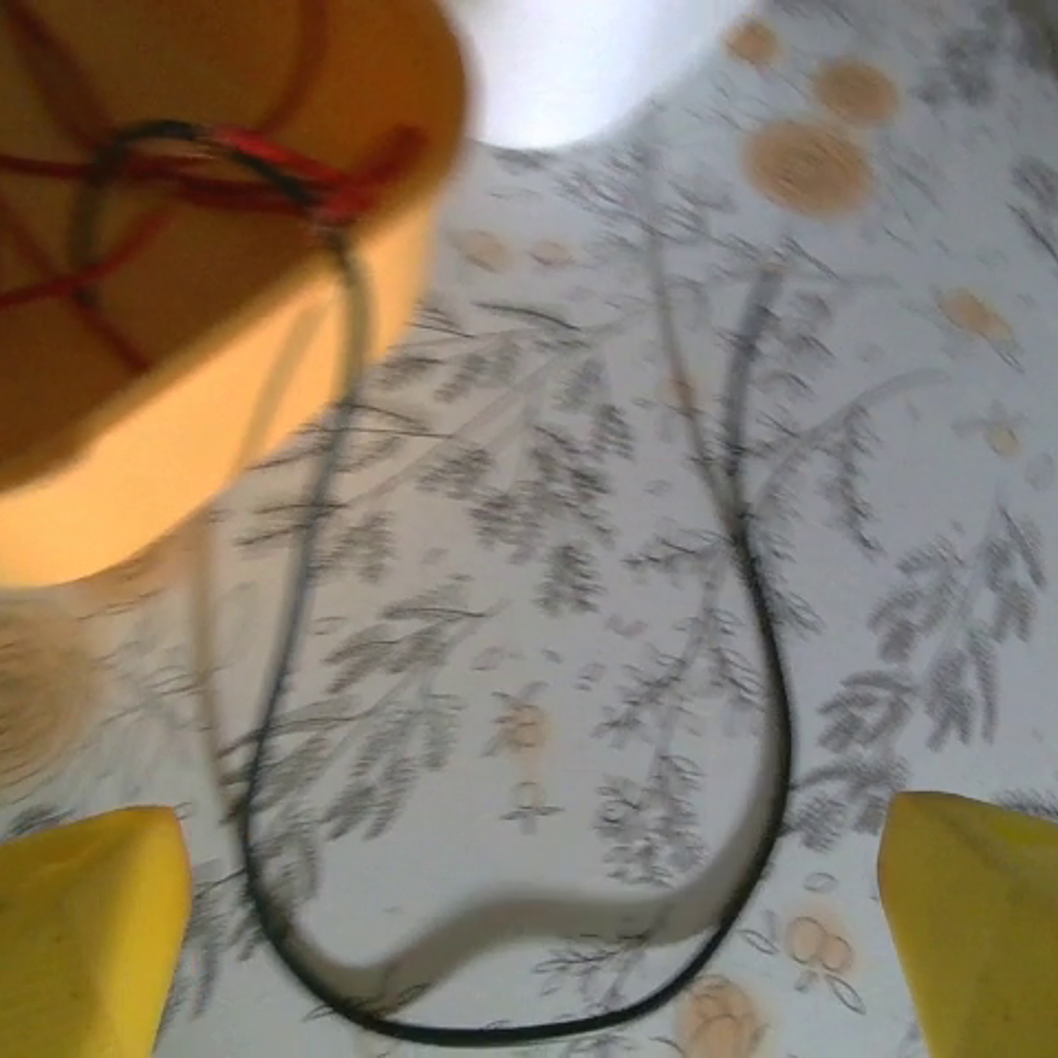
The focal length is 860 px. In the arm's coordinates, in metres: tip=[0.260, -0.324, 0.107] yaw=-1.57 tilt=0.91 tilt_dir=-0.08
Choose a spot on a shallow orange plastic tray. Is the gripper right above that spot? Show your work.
Shallow orange plastic tray: pixel (47, 461)
Going straight down, the gripper lands at: (485, 891)
Gap right in the picture: about -0.071 m
Gap up in the picture: about 0.056 m
Picture right, in the arm's axes = (cos(yaw), sin(yaw)) = (cos(-1.57), sin(-1.57)) = (0.001, -1.000)
Picture up, in the arm's axes = (-sin(yaw), cos(yaw)) = (1.000, 0.001)
Move = gap right * picture right + gap up * picture up = -0.071 * (0.001, -1.000) + 0.056 * (1.000, 0.001) = (0.056, 0.071) m
New position = tip + move = (0.260, -0.324) + (0.056, 0.071) = (0.316, -0.253) m
Length of the move = sqrt(0.056^2 + 0.071^2) = 0.090 m
Lined up (within 0.02 m)? 0.090 >= 0.02, so no
